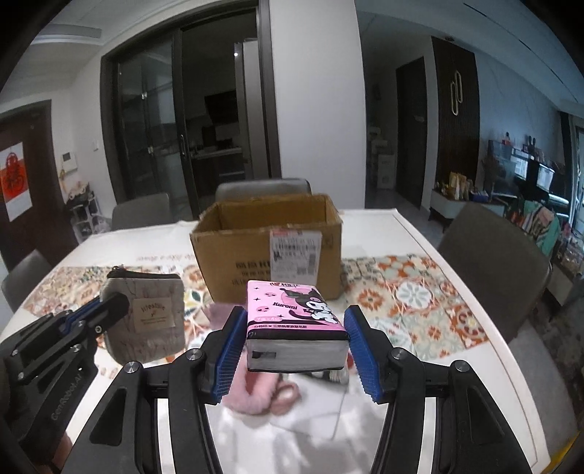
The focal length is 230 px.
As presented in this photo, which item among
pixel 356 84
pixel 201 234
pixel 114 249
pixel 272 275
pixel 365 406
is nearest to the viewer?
pixel 365 406

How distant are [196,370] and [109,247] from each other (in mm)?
918

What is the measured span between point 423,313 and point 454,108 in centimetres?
258.2

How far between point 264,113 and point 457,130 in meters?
2.12

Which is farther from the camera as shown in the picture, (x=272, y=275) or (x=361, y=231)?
(x=361, y=231)

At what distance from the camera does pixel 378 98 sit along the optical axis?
295.3 centimetres

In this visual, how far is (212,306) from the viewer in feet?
1.11

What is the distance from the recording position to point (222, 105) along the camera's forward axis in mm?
2881

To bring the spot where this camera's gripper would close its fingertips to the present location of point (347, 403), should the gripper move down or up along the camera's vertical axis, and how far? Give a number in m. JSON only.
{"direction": "down", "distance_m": 0.151}

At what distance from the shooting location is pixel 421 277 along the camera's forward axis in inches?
16.53

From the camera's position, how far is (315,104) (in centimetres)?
121.6

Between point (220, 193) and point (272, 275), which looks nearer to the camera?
point (272, 275)

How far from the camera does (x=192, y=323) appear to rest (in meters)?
0.35

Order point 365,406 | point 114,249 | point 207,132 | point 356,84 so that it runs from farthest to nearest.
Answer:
point 207,132 > point 356,84 > point 114,249 > point 365,406

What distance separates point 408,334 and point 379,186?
11.413 ft

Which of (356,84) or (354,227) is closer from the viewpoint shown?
(354,227)

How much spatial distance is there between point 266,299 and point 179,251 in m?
0.56

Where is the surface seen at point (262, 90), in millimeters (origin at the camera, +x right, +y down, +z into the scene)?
(-222, -1081, 1221)

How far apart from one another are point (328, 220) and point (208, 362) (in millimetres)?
382

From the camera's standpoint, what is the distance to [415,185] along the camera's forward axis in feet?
8.74

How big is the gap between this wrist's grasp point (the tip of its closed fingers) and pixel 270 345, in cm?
3.8

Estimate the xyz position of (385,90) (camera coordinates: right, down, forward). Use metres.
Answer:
(1.447, -2.567, 2.701)

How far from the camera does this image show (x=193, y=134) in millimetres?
3181

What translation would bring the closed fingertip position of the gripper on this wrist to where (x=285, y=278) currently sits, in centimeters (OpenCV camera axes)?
(-1.6, 0.7, 22.8)

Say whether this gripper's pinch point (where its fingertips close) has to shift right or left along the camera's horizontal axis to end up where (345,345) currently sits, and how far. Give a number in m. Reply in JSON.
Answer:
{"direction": "right", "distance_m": 0.023}

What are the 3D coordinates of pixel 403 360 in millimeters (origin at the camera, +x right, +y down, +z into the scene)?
(38, 39, 67)

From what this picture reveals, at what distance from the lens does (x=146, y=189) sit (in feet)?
5.34
